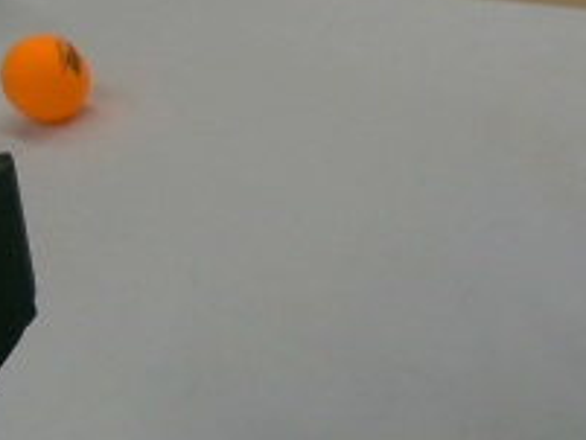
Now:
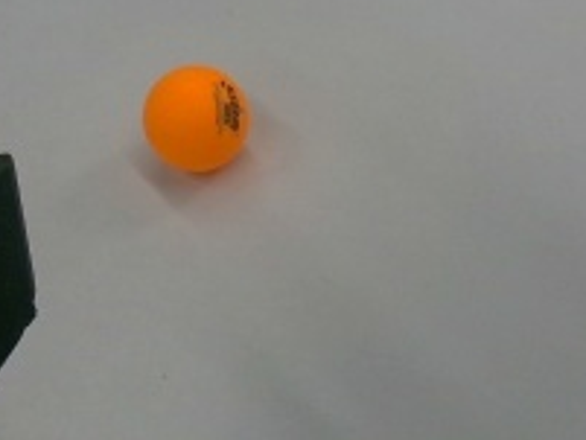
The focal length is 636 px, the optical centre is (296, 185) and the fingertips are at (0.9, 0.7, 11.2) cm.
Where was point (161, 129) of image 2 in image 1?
[15, 83]
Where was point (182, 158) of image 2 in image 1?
[36, 106]
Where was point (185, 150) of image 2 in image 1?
[37, 97]
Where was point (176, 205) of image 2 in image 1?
[36, 145]
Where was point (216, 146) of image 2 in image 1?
[63, 87]
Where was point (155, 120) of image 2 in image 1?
[9, 77]
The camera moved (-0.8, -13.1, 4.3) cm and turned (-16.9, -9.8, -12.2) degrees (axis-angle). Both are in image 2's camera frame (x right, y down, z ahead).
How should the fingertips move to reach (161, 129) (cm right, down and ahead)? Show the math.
Match in image 1: (15, 83)
Lens distortion: small
Without the rotation = (15, 83) rotated by (16.9, 9.8, 12.2) degrees = (163, -163)
Parallax in y = -163 − 129 = -292 px
Pixels from centre = -163 − 185 = -348 px
Depth = (focal length × move down − pixels from centre × move ahead) / parallax = (636 × (-13.1) − (-348) × 4.3) / (-292) = (-8331.6 − (-1496.4)) / (-292) = -6835.2 / (-292) = 23.4 cm
Right of the camera = (x − centre x) × depth / focal length = (161 − 296) × 23.4 / 636 = -5.0 cm
Down from the camera = (y − centre y) × depth / focal length = (129 − 185) × 23.4 / 636 = -2.1 cm
From the fingertips = (right, down, depth) − fingertips = (-5.0, -2.1, 23.4) − (0.9, 0.7, 11.2) = (-5.9, -2.8, 12.2) cm
Would closing now pinch that exact spot? no
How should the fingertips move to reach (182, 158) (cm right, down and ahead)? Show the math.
Match in image 1: (36, 106)
Lens distortion: small
Without the rotation = (36, 106) rotated by (16.9, 9.8, 12.2) degrees = (181, -133)
Parallax in y = -133 − 158 = -291 px
Pixels from centre = -133 − 185 = -318 px
Depth = (focal length × move down − pixels from centre × move ahead) / parallax = (636 × (-13.1) − (-318) × 4.3) / (-291) = (-8331.6 − (-1367.4)) / (-291) = -6964.2 / (-291) = 23.9 cm
Right of the camera = (x − centre x) × depth / focal length = (182 − 296) × 23.9 / 636 = -4.3 cm
Down from the camera = (y − centre y) × depth / focal length = (158 − 185) × 23.9 / 636 = -1.0 cm
From the fingertips = (right, down, depth) − fingertips = (-4.3, -1.0, 23.9) − (0.9, 0.7, 11.2) = (-5.2, -1.7, 12.7) cm
Would closing now pinch that exact spot? no
